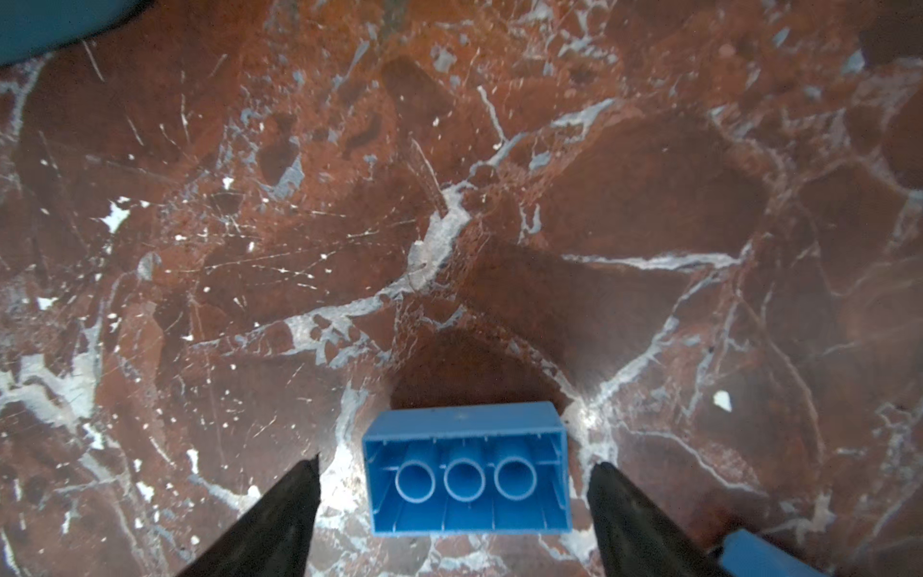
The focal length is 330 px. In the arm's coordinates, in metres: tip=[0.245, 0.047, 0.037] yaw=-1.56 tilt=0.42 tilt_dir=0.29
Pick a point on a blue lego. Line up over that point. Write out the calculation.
Blue lego: at (466, 470)
Going straight down, the gripper lands at: (450, 452)
Error right in the picture ~ 0.005 m
Error up in the picture ~ -0.006 m
Picture right, in the arm's axes = (cos(yaw), sin(yaw)) = (cos(-1.56), sin(-1.56)) = (0.011, -1.000)
Picture up, in the arm's axes = (-sin(yaw), cos(yaw)) = (1.000, 0.011)
Move = error right * picture right + error up * picture up = 0.005 * (0.011, -1.000) + (-0.006) * (1.000, 0.011) = (-0.006, -0.005) m
Goal = tip + move = (0.245, 0.047) + (-0.006, -0.005) = (0.239, 0.042) m
Length of the move = sqrt((-0.006)**2 + (-0.005)**2) = 0.008 m
Lined up before the move (within 0.02 m)? 0.008 < 0.02, so yes
